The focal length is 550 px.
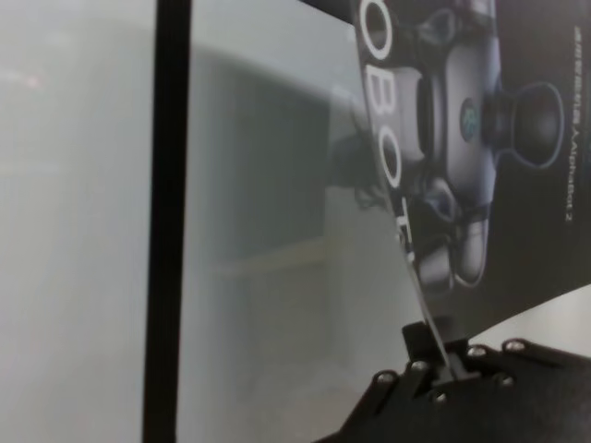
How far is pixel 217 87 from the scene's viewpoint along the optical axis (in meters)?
0.217

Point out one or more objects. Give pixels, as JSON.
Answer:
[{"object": "poster", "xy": [518, 185]}]

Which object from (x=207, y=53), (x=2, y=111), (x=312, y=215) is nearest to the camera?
(x=2, y=111)

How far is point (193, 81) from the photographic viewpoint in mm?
208

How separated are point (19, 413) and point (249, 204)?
11.3 centimetres

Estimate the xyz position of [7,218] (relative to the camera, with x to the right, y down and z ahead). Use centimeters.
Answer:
(-8.6, -0.4, 16.4)

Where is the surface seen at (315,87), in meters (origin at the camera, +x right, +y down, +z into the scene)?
(0.006, -0.068, 0.261)

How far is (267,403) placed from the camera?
25.7cm

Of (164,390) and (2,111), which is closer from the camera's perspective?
(2,111)

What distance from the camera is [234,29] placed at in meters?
0.221

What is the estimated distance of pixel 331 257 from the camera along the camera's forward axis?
28.5cm

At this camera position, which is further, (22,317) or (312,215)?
(312,215)

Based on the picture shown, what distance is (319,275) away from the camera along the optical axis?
10.95 inches

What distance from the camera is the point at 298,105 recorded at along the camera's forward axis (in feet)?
0.832

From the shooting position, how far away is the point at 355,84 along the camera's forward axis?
284 millimetres

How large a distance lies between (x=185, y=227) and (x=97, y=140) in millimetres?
47

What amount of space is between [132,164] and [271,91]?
0.076 metres

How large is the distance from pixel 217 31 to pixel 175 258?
89 mm
